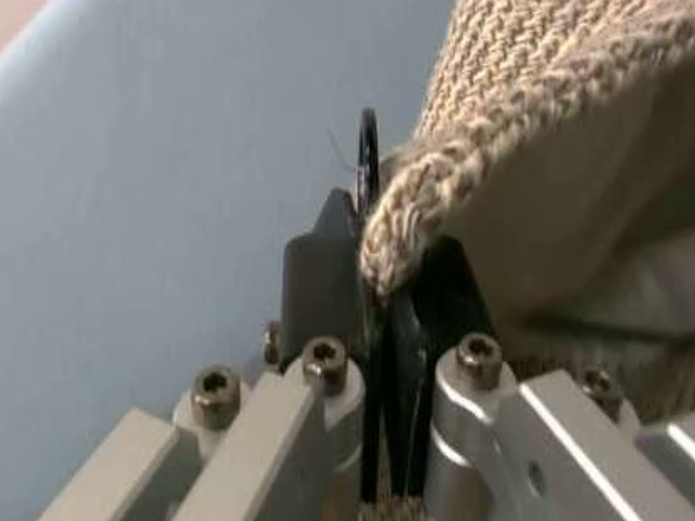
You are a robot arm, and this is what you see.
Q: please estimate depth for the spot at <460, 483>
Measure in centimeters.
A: 9.2 cm
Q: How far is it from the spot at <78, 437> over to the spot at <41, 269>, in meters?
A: 0.163 m
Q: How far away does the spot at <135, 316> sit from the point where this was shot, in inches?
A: 23.5 in
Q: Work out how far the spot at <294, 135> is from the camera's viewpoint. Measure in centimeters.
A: 53.9 cm
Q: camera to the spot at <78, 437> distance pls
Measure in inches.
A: 25.3 in
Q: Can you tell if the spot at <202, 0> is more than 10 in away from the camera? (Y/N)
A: Y
